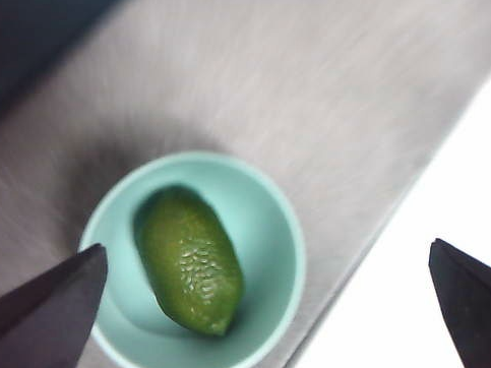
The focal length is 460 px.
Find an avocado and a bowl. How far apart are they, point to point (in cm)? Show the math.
Avocado: at (189, 258), depth ≈ 25.5 cm
Bowl: at (272, 235), depth ≈ 27.7 cm
Difference across the image ≈ 4.7 cm
Depth difference = 27.7 − 25.5 = 2.2 cm
Straight-line distance = √(difference across the image² + depth difference²) = √(4.7² + 2.2²) = 5.2 cm
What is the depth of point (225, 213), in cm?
29.2
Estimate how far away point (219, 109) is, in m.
0.318
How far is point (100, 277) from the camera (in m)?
0.119
